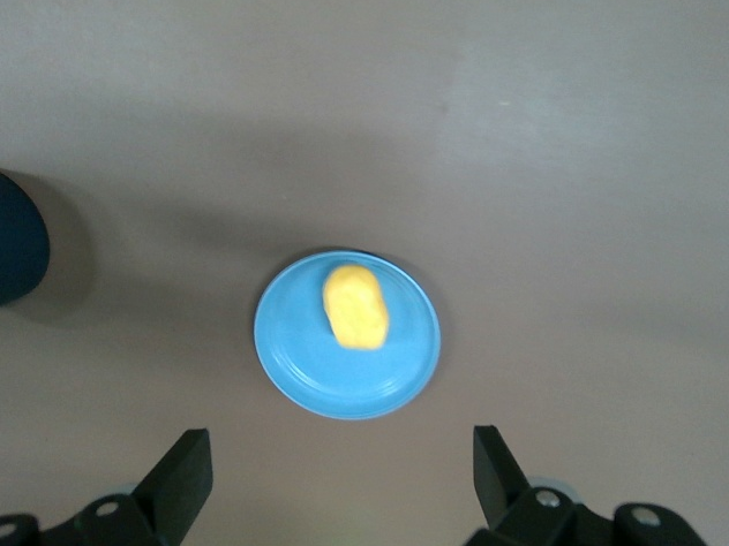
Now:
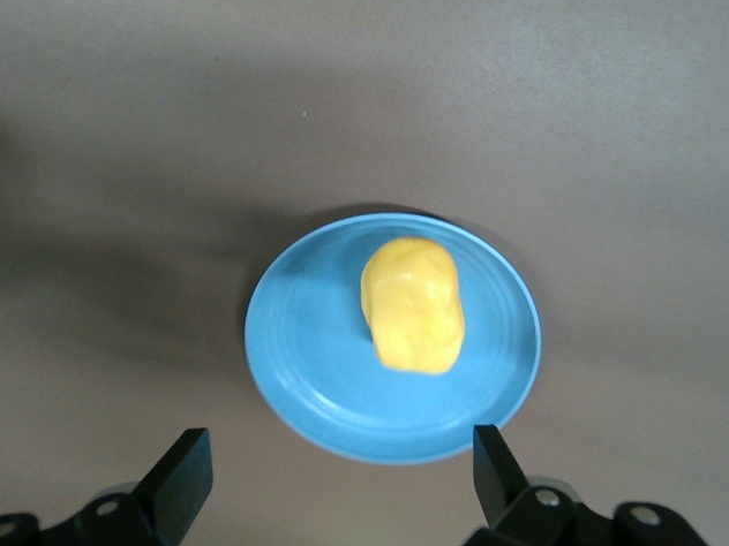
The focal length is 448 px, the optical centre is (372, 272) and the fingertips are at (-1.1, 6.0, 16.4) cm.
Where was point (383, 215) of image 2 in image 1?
[333, 253]
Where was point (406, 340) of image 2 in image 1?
[350, 325]
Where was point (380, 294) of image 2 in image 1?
[333, 299]
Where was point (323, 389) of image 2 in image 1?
[305, 370]
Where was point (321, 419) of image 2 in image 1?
[306, 391]
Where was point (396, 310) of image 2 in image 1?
[343, 308]
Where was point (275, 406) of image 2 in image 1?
[275, 382]
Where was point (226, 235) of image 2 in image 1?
[239, 269]
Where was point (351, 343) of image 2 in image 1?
[322, 336]
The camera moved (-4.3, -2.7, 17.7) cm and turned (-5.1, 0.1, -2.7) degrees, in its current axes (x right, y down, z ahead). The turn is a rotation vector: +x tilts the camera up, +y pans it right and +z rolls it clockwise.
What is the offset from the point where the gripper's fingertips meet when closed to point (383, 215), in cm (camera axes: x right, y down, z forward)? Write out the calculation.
Same point in image 1: (333, 253)
Lens distortion: small
With the camera's turn undone = (333, 253) rotated by (5.1, -0.1, 2.7) degrees = (334, 211)
Disparity in x = 334 − 383 = -49 px
Pixels from centre = 334 − 372 = -38 px
Depth = (focal length × move right − pixels from centre × move ahead) / disparity = (448 × (-4.3) − (-38) × 17.7) / (-49) = (-1926.4 − (-672.6)) / (-49) = -1253.8 / (-49) = 25.6 cm
Right of the camera = (x − centre x) × depth / focal length = (383 − 372) × 25.6 / 448 = 0.6 cm
Down from the camera = (y − centre y) × depth / focal length = (215 − 272) × 25.6 / 448 = -3.3 cm
From the fingertips = (right, down, depth) − fingertips = (0.6, -3.3, 25.6) − (-1.1, 6.0, 16.4) = (1.7, -9.3, 9.2) cm
Between the fingers? no
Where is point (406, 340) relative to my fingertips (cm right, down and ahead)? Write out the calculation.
Same point in image 1: (350, 325)
Lens distortion: small
With the camera's turn undone = (350, 325) rotated by (5.1, -0.1, 2.7) degrees = (348, 284)
Disparity in x = 348 − 406 = -58 px
Pixels from centre = 348 − 372 = -24 px
Depth = (focal length × move right − pixels from centre × move ahead) / disparity = (448 × (-4.3) − (-24) × 17.7) / (-58) = (-1926.4 − (-424.8)) / (-58) = -1501.6 / (-58) = 25.9 cm
Right of the camera = (x − centre x) × depth / focal length = (406 − 372) × 25.9 / 448 = 2.0 cm
Down from the camera = (y − centre y) × depth / focal length = (340 − 272) × 25.9 / 448 = 3.9 cm
From the fingertips = (right, down, depth) − fingertips = (2.0, 3.9, 25.9) − (-1.1, 6.0, 16.4) = (3.1, -2.1, 9.5) cm
Between the fingers? no
